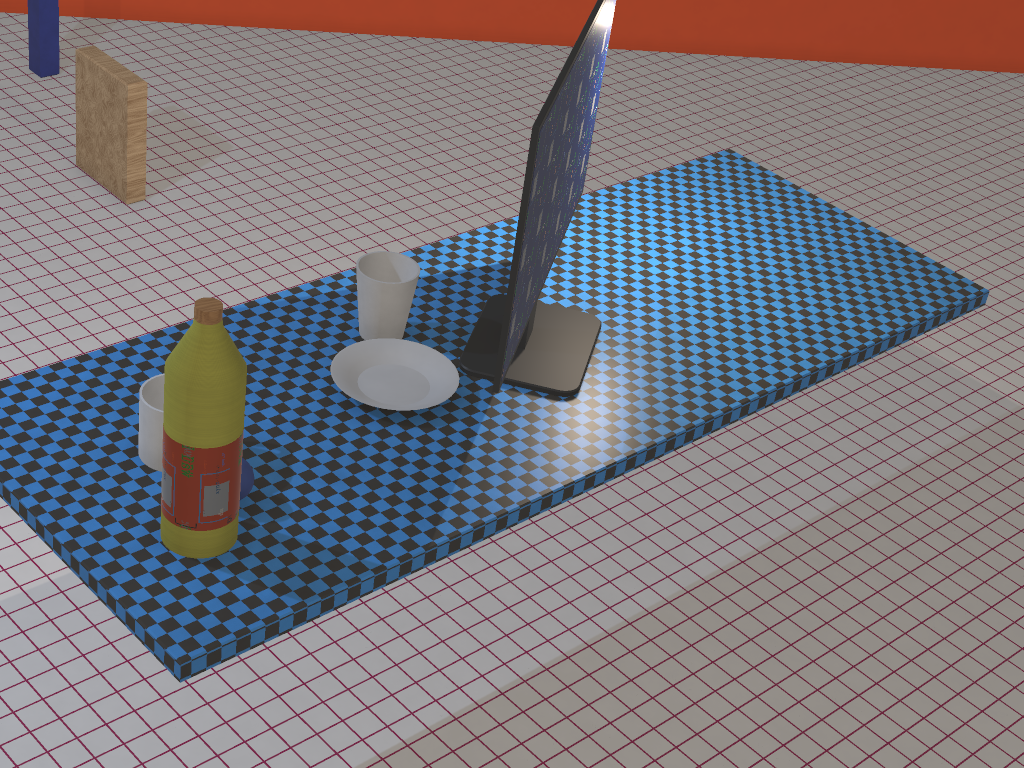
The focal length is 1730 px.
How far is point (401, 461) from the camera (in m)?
2.16
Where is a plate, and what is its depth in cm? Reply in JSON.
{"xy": [394, 374], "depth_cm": 231.7}
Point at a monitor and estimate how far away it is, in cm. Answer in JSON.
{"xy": [540, 235], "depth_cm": 218.2}
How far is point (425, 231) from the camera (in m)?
3.92
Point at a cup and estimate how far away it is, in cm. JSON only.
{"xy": [385, 293], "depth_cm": 232.3}
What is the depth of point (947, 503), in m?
3.30
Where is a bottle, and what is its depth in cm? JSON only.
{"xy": [203, 437], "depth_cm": 186.7}
